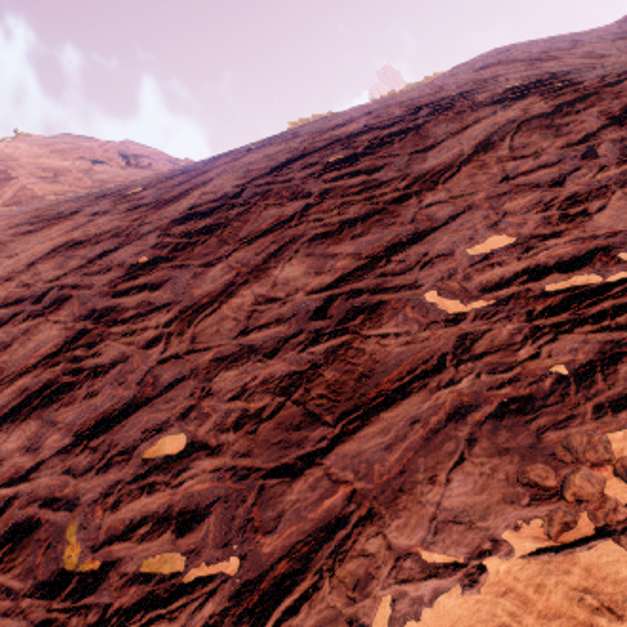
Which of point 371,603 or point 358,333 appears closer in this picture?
point 371,603

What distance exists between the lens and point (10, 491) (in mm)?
5204

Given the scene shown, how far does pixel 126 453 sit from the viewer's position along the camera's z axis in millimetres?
4828

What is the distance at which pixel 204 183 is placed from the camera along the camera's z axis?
10050 mm

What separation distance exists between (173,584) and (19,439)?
3.13 meters

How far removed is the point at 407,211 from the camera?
625 cm

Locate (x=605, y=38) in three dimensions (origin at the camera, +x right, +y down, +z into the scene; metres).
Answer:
(6.35, -6.00, 12.48)

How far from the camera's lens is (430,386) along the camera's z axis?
378 cm

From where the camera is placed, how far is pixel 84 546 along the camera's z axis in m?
4.12

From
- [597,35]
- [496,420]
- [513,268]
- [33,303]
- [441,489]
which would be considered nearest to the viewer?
[441,489]

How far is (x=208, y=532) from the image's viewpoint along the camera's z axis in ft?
11.9

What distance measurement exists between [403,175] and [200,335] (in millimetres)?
3042

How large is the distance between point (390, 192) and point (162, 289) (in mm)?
2866

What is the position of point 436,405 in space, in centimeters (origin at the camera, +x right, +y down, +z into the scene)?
(72, 52, 357)

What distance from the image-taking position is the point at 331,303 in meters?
5.36

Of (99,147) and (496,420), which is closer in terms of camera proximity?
(496,420)

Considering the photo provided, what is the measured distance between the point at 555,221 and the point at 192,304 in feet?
12.2

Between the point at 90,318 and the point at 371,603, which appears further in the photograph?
the point at 90,318

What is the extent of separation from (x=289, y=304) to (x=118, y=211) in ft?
19.6

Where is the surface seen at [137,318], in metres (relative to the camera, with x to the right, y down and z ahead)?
(-1.92, 0.02, 6.81)

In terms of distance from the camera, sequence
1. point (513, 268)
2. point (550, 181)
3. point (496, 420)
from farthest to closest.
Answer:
point (550, 181) > point (513, 268) > point (496, 420)

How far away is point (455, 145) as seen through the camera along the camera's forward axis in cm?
723

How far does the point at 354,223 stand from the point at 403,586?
14.7ft
